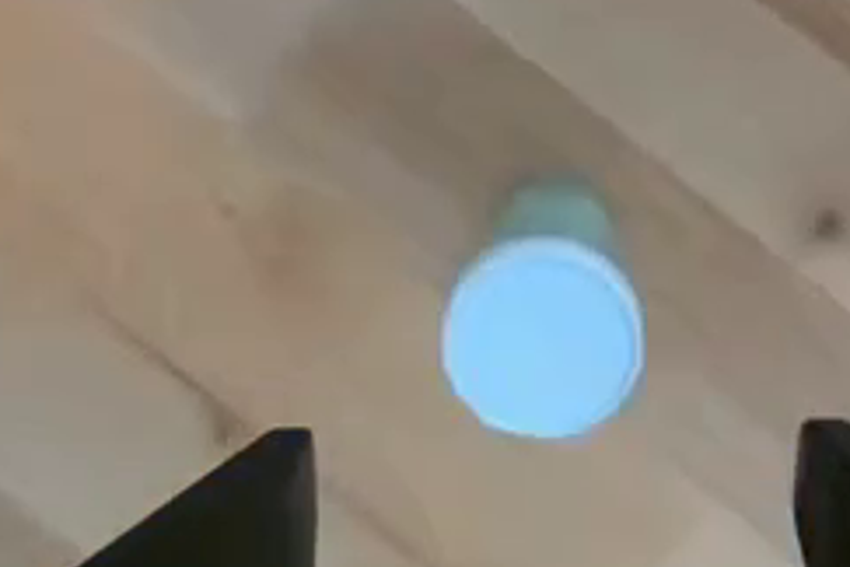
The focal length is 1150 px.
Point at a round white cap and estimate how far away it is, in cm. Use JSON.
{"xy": [543, 309], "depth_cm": 15.1}
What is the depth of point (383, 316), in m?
0.218
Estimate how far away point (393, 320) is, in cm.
21.7
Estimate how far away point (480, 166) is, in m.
0.207
